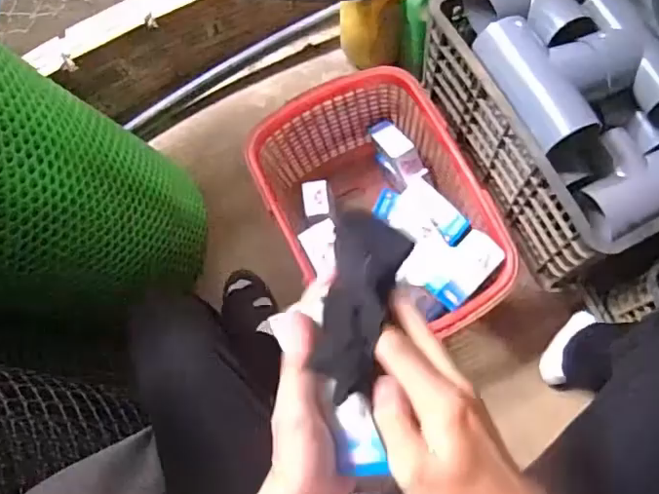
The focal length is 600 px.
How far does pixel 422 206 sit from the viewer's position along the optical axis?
102.9 cm

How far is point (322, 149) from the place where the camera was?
1177 mm

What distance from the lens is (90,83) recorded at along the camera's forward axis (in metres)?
1.22

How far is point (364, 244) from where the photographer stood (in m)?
0.39

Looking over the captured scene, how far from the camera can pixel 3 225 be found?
2.253 ft

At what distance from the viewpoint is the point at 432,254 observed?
0.95 meters

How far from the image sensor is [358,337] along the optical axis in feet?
1.17

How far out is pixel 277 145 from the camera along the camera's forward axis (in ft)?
3.53

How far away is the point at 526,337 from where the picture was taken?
1.09 metres
